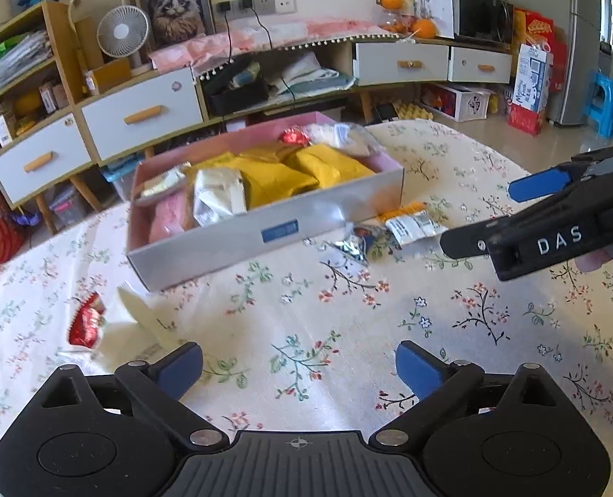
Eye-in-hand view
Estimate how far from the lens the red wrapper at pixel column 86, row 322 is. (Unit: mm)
Roughly 191 millimetres.
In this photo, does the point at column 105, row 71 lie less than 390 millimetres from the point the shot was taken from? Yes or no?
No
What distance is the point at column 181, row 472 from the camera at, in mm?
The depth is 45 millimetres.
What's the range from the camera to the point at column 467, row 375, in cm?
Its depth is about 8.2 centimetres.
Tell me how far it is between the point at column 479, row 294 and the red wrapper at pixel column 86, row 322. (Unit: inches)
It's about 11.7 inches.
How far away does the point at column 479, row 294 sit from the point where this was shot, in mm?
Its depth is about 215 millimetres.
